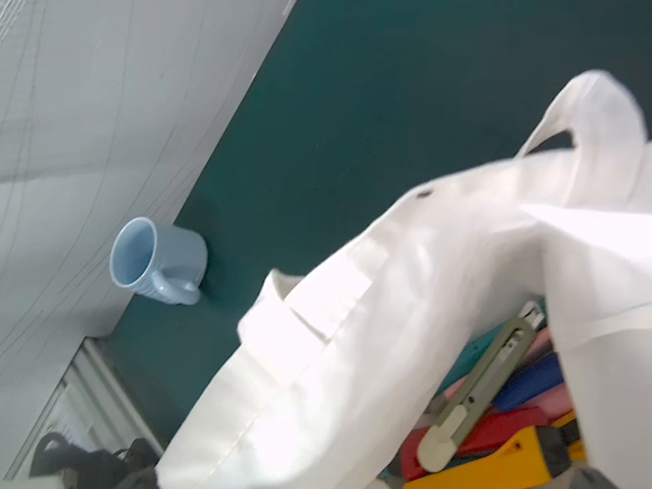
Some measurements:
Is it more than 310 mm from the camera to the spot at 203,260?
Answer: Yes.
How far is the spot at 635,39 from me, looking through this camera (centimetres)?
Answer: Approximately 44.6 cm.
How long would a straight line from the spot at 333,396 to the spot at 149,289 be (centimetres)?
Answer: Approximately 44.8 cm.
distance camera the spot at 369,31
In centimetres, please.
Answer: Approximately 63.6 cm.
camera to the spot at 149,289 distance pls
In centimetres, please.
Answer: Approximately 60.8 cm.
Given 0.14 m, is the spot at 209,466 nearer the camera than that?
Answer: No.
